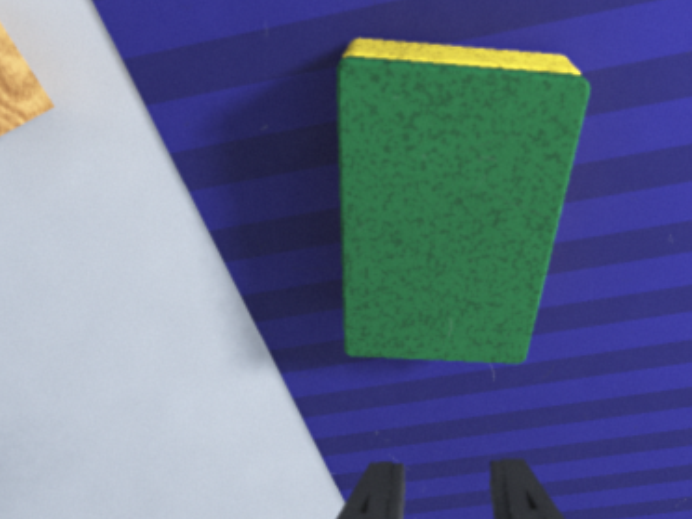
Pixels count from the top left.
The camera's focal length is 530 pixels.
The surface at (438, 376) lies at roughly 22 cm from the camera.
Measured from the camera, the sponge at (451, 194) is 14 cm away.
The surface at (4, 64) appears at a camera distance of 16 cm.
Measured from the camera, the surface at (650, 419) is 22 cm away.
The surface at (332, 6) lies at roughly 15 cm from the camera.
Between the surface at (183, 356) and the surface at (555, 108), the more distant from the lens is the surface at (183, 356).
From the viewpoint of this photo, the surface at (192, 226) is 19 cm away.
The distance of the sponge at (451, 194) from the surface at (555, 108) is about 3 cm.
